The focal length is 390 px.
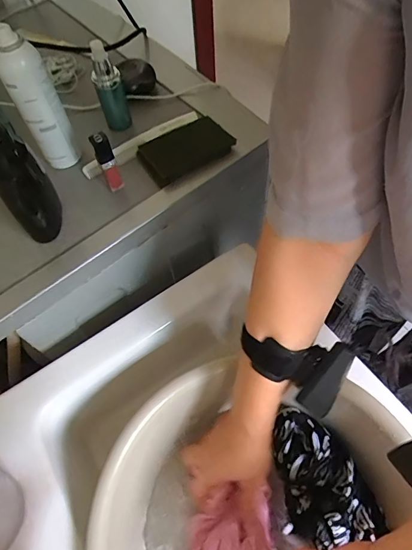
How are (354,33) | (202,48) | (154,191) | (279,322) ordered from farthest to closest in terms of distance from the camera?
(202,48) → (154,191) → (279,322) → (354,33)

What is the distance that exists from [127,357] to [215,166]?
261 millimetres

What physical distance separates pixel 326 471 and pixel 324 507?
34 mm

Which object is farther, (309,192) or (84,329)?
(84,329)

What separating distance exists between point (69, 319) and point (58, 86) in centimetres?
35.2

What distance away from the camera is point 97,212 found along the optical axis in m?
0.48

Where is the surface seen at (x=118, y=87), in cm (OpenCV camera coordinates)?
(-11.1, -23.7, 49.9)

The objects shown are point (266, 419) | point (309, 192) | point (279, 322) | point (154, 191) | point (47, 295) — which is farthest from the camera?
point (154, 191)

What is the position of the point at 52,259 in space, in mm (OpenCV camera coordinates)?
(-175, -17, 449)

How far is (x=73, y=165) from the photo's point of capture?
1.700 feet

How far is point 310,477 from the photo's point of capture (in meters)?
0.42

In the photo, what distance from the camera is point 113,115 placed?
0.53 m

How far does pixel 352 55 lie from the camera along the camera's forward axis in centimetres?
20.5

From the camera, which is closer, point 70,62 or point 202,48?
point 70,62

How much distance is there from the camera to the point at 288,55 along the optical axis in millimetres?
253

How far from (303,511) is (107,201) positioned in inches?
16.30

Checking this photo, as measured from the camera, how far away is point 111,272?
0.48m

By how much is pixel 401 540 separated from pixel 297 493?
0.493ft

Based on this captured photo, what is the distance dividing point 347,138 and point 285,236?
94 millimetres

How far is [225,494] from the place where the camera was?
431mm

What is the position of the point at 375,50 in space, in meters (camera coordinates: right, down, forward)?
(0.087, -0.115, 0.202)

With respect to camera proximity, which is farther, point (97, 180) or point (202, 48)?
point (202, 48)

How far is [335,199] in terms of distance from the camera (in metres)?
0.27
